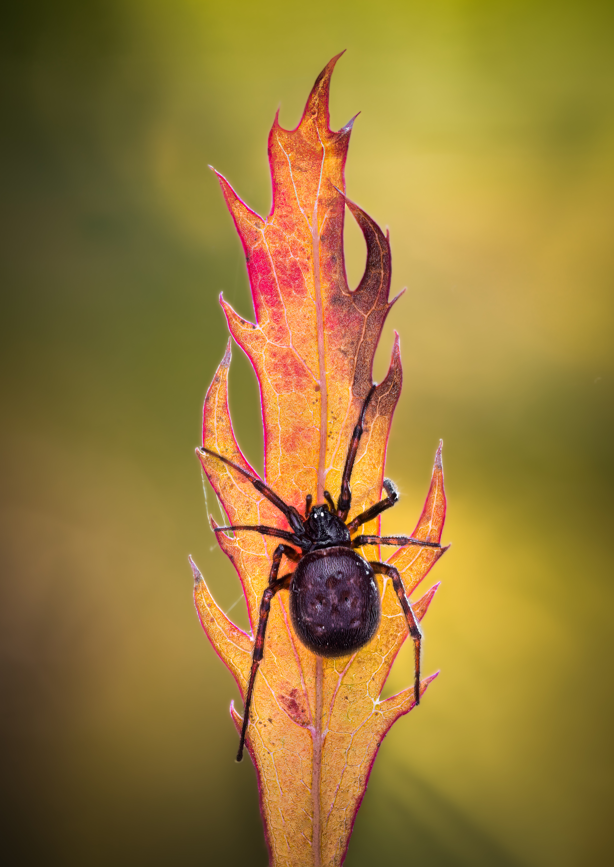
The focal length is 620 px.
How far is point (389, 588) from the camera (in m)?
0.03
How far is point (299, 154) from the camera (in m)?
0.02
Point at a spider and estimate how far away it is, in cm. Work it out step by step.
Location: (329, 572)
Endpoints: (240, 759), (373, 388)
Size in pixels = √((373 − 240)² + (759 − 388)²) = 394 px
Real size ≈ 1.7 cm
Distance from the camera = focal length × real size ÷ size in pixels = 620 × 1.7 ÷ 394 = 2.7 cm
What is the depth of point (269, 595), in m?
0.03
